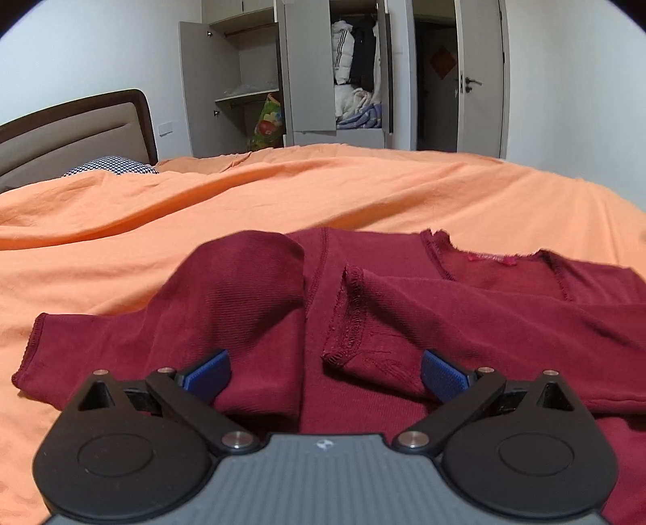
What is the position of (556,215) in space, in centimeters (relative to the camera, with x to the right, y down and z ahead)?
(34.7, -9.5, 34.3)

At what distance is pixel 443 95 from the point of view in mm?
3145

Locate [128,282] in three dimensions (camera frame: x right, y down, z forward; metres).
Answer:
(-0.206, 0.003, 0.266)

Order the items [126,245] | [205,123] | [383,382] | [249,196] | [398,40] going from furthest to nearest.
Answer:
[205,123] > [398,40] > [249,196] > [126,245] > [383,382]

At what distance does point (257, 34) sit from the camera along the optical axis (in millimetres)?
2454

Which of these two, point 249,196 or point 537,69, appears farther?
point 537,69

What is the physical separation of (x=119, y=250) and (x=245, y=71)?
350.6cm

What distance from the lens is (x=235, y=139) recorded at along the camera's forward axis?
3.018 m

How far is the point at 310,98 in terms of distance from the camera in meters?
2.309

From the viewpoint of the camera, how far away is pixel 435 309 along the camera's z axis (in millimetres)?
189

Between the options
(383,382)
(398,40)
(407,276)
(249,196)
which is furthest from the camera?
(398,40)

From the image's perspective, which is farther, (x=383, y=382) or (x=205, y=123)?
(x=205, y=123)

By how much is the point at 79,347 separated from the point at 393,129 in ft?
8.823

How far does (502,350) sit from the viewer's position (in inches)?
6.36

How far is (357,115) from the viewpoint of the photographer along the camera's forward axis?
7.696 ft

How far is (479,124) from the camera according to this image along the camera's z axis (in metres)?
1.868

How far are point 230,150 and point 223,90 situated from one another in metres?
0.704

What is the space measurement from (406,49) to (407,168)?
7.597ft

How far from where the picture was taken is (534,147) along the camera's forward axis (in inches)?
83.35

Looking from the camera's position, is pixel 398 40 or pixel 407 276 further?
pixel 398 40

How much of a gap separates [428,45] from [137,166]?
13.179 feet

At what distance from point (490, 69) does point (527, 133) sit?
2.455 feet

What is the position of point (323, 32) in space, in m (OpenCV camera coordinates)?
(-0.012, -2.127, 1.933)
